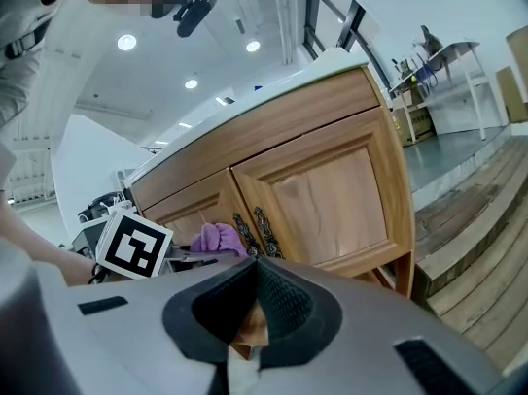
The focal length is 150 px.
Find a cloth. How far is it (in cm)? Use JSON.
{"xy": [220, 236], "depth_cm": 25.1}
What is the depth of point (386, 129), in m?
0.185
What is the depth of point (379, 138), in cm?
19.2
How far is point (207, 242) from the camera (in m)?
0.236
